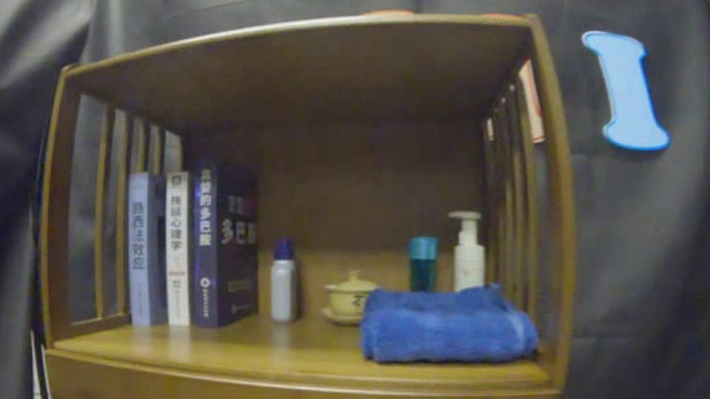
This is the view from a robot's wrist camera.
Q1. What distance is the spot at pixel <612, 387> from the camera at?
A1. 67.2 cm

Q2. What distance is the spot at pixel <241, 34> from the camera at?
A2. 43.6 cm

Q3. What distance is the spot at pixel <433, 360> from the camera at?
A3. 38.8 cm

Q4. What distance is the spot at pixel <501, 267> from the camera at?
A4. 58.7 cm

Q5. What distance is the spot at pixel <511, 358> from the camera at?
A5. 37.8 cm

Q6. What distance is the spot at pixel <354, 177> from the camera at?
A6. 73.8 cm

